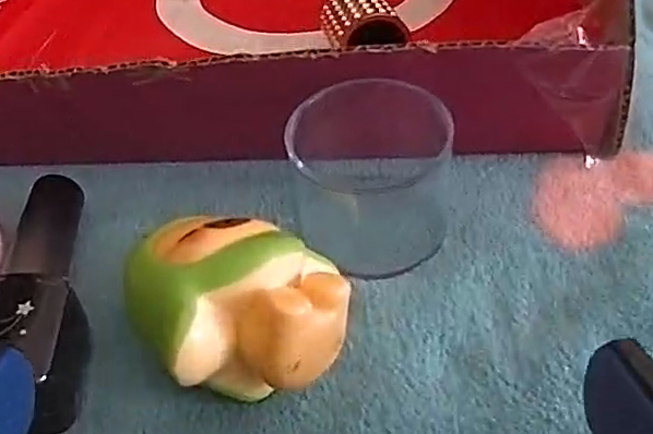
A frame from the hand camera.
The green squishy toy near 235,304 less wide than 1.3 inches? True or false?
False.

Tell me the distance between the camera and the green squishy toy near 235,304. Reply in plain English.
I'd estimate 4.8 inches.

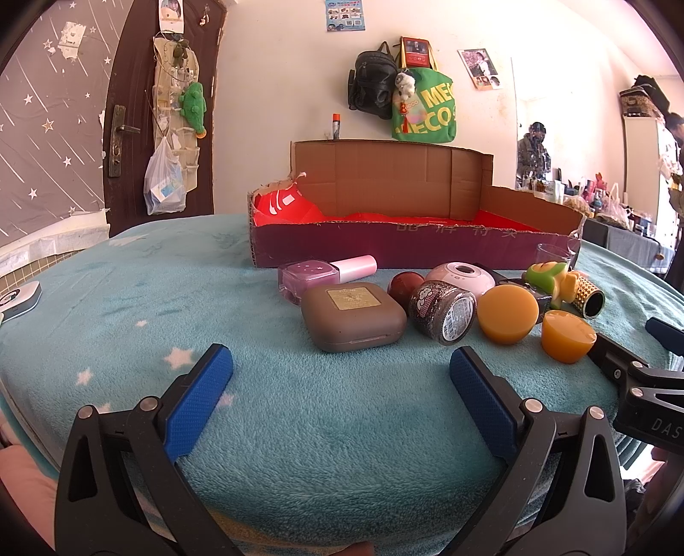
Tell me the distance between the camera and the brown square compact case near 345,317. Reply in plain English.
I'd estimate 4.7 inches.

